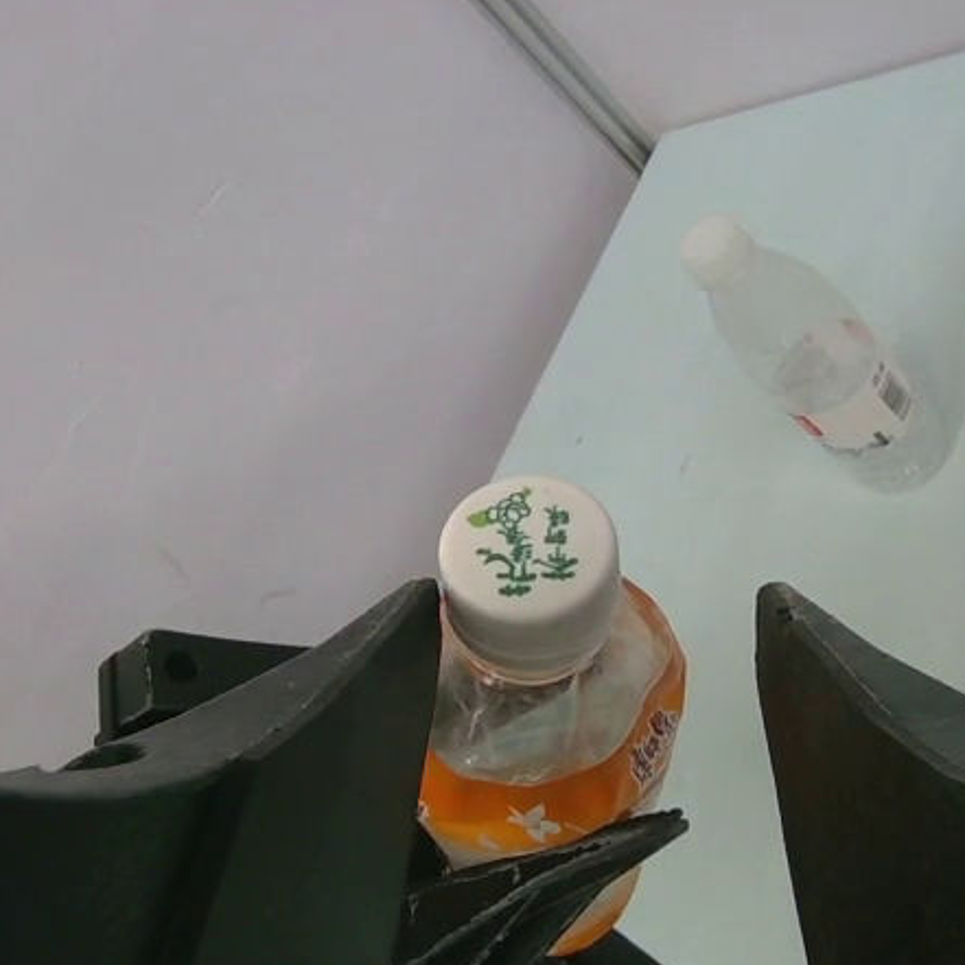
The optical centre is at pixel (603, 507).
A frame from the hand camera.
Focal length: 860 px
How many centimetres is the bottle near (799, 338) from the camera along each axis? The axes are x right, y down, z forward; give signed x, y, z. (10.0, -8.5, 43.2)
